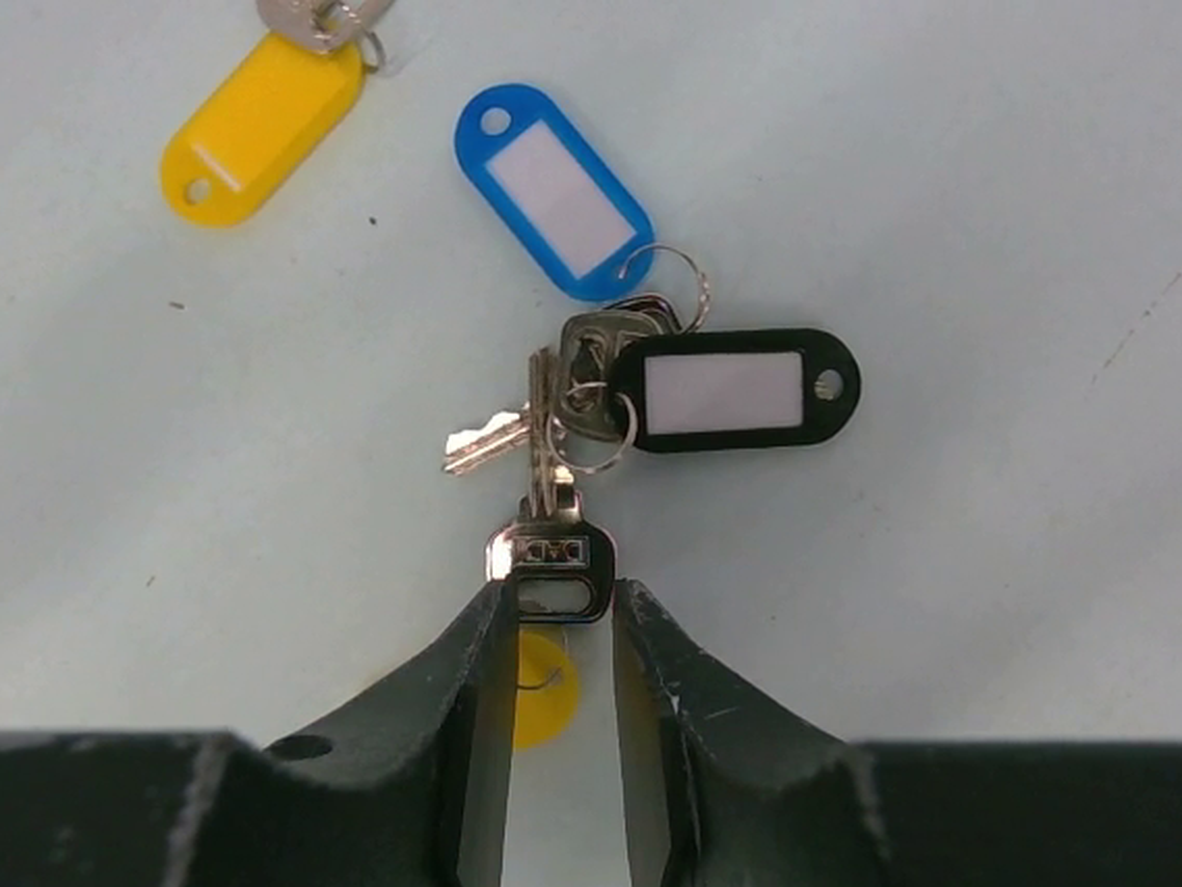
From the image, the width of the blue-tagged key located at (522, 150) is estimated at 21 mm.
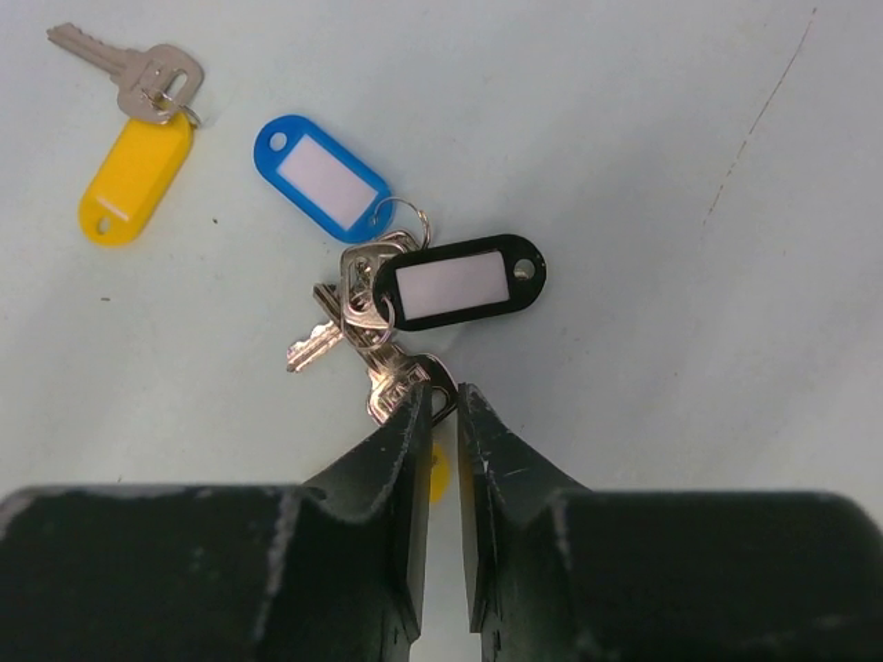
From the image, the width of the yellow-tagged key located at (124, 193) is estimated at 21 mm.
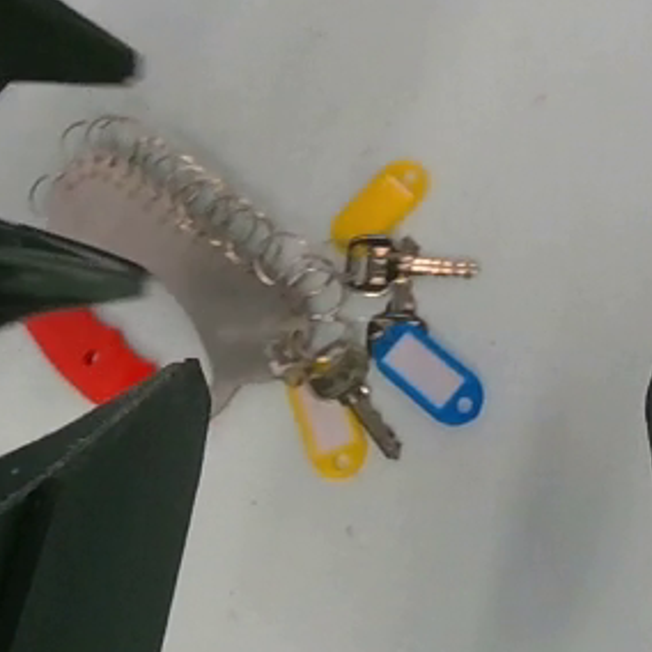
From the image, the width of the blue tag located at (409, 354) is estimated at 23 mm.
